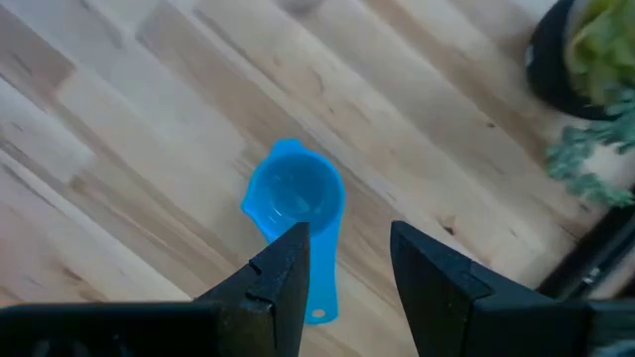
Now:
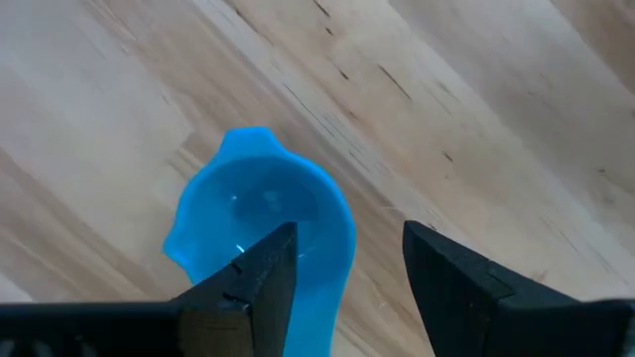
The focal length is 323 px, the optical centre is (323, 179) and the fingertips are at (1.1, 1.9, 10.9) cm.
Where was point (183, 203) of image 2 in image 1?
[252, 183]
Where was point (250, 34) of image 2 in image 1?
[278, 90]
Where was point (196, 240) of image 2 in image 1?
[259, 204]
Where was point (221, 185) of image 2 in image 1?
[273, 171]
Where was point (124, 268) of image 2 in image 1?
[203, 235]
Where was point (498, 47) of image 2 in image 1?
[412, 91]
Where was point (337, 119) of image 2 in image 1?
[328, 134]
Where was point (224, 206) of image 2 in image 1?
[273, 184]
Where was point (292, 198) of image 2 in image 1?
[309, 179]
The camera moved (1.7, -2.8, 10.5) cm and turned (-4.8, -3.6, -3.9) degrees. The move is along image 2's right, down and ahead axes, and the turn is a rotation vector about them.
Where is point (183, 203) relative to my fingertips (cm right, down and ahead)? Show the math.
In image 1: (252, 183)
Lens distortion: small
Corrected for the turn = (252, 183) rotated by (4.8, 3.6, 3.9) degrees = (274, 152)
Parallax in x = 274 - 183 = 91 px
Pixels from centre = 274 - 323 = -49 px
Depth = (focal length * move right - pixels from centre * move ahead) / parallax = (323 * 1.7 - (-49) * 10.5) / 91 = (549.1 - (-514.5)) / 91 = 1063.6 / 91 = 11.7 cm
Right of the camera = (x - centre x) * depth / focal length = (183 - 323) * 11.7 / 323 = -5.1 cm
Down from the camera = (y - centre y) * depth / focal length = (203 - 179) * 11.7 / 323 = 0.9 cm
From the fingertips = (right, down, depth) - fingertips = (-5.1, 0.9, 11.7) - (1.1, 1.9, 10.9) = (-6.2, -1.0, 0.8) cm
Would the fingertips close on that exact spot? no
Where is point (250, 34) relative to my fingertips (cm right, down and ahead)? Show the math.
In image 1: (278, 90)
Lens distortion: small
Corrected for the turn = (278, 90) rotated by (4.8, 3.6, 3.9) degrees = (305, 59)
Parallax in x = 305 - 250 = 55 px
Pixels from centre = 305 - 323 = -18 px
Depth = (focal length * move right - pixels from centre * move ahead) / parallax = (323 * 1.7 - (-18) * 10.5) / 55 = (549.1 - (-189)) / 55 = 738.1 / 55 = 13.4 cm
Right of the camera = (x - centre x) * depth / focal length = (250 - 323) * 13.4 / 323 = -3.0 cm
Down from the camera = (y - centre y) * depth / focal length = (34 - 179) * 13.4 / 323 = -6.0 cm
From the fingertips = (right, down, depth) - fingertips = (-3.0, -6.0, 13.4) - (1.1, 1.9, 10.9) = (-4.1, -7.9, 2.5) cm
Would the fingertips close on that exact spot? no
